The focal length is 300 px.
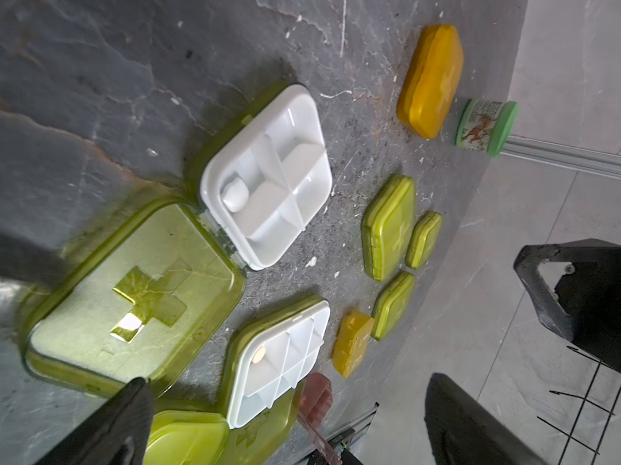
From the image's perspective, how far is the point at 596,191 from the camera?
741mm

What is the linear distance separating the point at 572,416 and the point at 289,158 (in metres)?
0.82

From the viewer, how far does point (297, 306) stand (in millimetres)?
212

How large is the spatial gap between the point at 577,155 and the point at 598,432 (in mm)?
550

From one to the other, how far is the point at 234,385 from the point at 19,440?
9.5 centimetres

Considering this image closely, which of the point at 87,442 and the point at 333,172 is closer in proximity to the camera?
the point at 87,442

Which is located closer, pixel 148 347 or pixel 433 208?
pixel 148 347

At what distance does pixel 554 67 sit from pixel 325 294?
65.4 cm

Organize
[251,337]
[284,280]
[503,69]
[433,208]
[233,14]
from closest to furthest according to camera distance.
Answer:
[233,14] < [251,337] < [284,280] < [433,208] < [503,69]

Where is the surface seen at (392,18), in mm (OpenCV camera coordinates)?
(51, -126, 189)

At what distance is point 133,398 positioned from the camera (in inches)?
3.14

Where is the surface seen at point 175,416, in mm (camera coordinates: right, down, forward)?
(-64, 80, 135)

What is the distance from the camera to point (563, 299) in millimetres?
213

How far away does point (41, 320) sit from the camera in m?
0.09

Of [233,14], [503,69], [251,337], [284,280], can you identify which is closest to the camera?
[233,14]

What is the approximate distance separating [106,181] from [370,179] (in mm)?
199

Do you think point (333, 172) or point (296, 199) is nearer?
point (296, 199)

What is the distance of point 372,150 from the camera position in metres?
0.23

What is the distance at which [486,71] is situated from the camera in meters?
0.43

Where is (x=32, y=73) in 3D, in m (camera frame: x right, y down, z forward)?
(-0.069, -0.037, 0.067)

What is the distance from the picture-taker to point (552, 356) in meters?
0.68

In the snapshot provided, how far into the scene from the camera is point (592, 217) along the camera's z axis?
72.9cm
